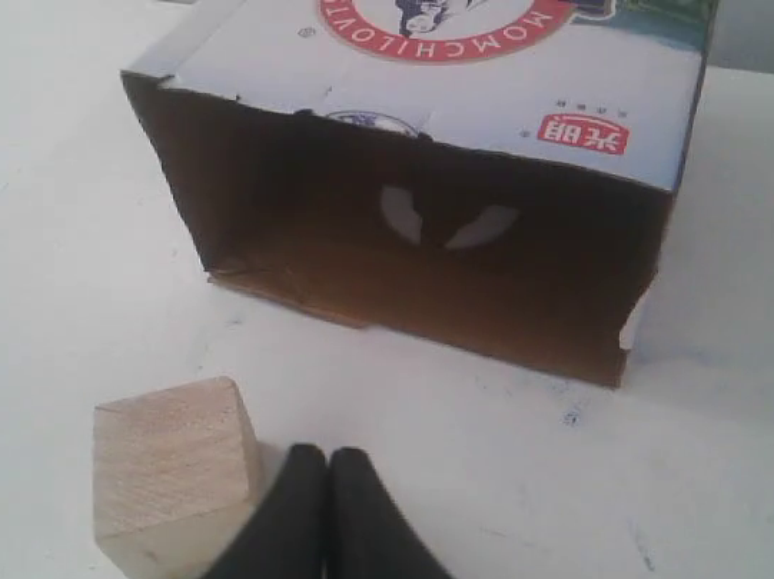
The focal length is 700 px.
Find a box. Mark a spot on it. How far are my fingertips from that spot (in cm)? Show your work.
Where the fingertips would meet: pixel (323, 499), depth ≈ 12.0 cm
Box: pixel (451, 172), depth ≈ 45.0 cm
Forward = object depth - fingertip depth = 45.0 - 12.0 = 33.0 cm
Right of the fingertips ≈ 8.0 cm
Down from the fingertips ≈ -12.2 cm
Distance = sqrt(forward^2 + right^2 + down^2) = sqrt(33.0^2 + 8.0^2 + (-12.2)^2) = 36.1 cm
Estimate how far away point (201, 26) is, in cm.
34.0
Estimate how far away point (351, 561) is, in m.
0.084
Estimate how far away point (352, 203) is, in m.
0.442
